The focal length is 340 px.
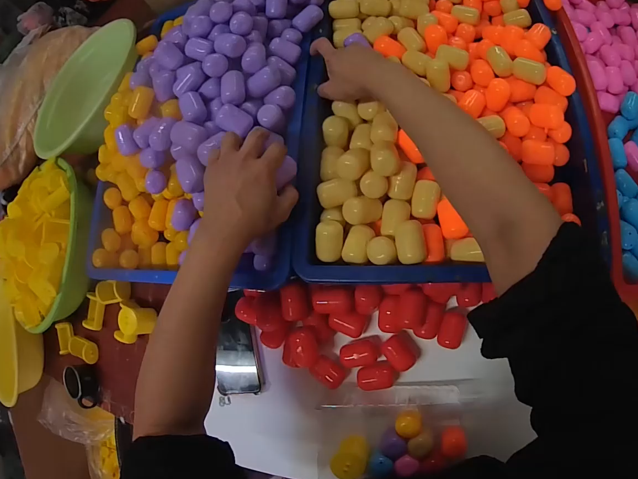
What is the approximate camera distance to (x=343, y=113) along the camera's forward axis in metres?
0.41

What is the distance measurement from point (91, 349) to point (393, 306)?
0.57 meters

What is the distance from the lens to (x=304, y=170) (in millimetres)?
389

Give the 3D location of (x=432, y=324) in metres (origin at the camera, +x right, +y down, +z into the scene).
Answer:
(0.133, 0.101, 0.377)

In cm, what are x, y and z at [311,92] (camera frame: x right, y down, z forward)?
(-1.2, -19.0, 41.3)

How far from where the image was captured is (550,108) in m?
0.32

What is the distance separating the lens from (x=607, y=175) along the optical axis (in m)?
0.29

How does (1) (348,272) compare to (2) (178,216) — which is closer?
(1) (348,272)

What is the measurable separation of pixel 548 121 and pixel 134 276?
1.934 feet

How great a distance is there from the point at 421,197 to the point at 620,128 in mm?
344

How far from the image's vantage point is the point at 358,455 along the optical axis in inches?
13.21

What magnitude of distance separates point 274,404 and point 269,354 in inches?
2.85

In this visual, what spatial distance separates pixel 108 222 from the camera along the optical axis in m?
0.49

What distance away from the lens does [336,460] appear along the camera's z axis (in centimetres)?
33.7

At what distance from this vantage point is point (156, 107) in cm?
41.8

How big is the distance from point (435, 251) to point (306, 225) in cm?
14.5

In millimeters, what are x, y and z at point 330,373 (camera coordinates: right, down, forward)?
(11, 165, 398)

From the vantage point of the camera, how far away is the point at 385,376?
382 millimetres

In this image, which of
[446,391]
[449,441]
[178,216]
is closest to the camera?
[449,441]

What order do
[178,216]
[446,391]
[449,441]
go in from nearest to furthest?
[449,441] → [446,391] → [178,216]

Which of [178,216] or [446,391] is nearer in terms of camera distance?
[446,391]

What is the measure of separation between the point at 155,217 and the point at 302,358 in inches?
11.69
